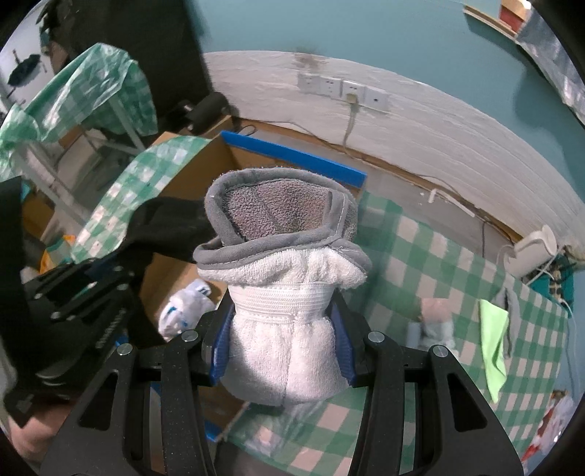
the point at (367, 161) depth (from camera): 86.2 centimetres
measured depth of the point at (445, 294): 26.5 centimetres
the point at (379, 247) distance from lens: 29.6 centimetres
